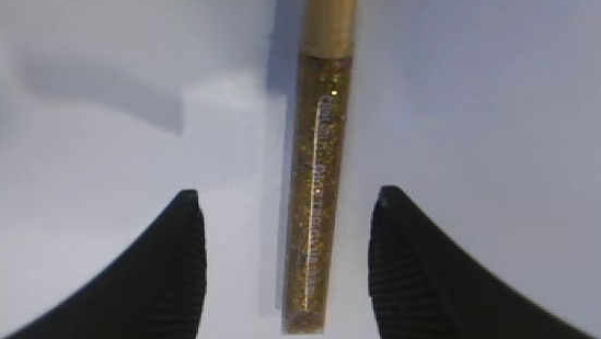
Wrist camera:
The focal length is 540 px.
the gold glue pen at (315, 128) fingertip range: 3cm
